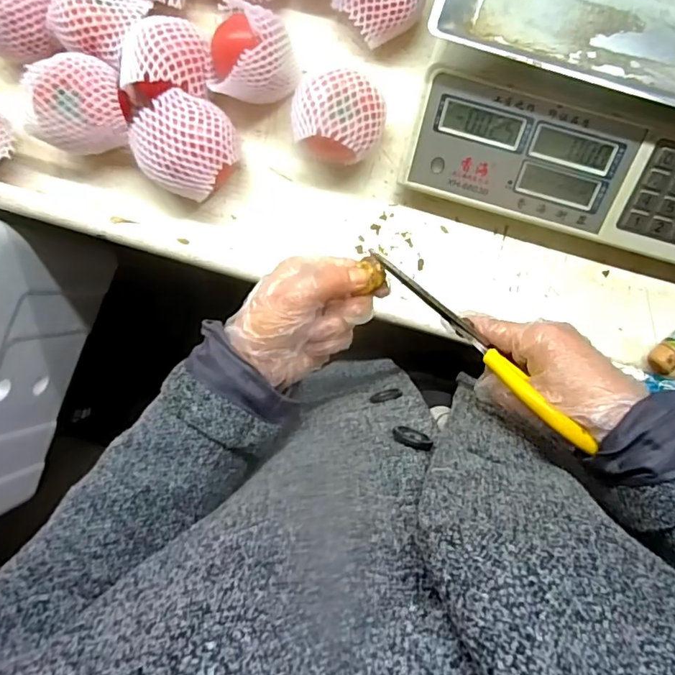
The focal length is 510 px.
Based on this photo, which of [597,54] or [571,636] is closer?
[571,636]

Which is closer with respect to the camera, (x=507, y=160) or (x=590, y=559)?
(x=590, y=559)

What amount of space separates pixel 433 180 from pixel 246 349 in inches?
9.49

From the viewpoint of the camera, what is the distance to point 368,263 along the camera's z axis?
0.353 metres

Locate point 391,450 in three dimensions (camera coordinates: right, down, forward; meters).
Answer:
(0.032, 0.060, 0.294)

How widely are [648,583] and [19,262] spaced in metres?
0.612

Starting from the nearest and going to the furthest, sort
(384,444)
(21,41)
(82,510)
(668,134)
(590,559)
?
(590,559), (384,444), (82,510), (668,134), (21,41)

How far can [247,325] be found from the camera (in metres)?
0.343

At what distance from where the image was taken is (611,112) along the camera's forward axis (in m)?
0.377

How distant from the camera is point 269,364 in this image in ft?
1.143

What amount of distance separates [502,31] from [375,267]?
22.0 centimetres

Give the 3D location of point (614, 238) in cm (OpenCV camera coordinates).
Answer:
(25.8, -9.4, 43.8)

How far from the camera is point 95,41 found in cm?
46.0

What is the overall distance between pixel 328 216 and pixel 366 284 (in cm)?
17.6

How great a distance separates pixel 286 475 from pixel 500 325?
175mm

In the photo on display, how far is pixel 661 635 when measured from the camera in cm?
16.1

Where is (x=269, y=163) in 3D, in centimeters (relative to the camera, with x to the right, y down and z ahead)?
(-6.6, -17.9, 50.4)

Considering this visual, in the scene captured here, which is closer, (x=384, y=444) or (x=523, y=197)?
(x=384, y=444)

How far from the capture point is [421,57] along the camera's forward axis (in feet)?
1.574

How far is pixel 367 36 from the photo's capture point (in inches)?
17.47

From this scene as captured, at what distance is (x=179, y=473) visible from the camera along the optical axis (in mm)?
342

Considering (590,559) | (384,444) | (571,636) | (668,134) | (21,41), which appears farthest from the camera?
(21,41)

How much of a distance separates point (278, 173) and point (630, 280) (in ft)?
1.206
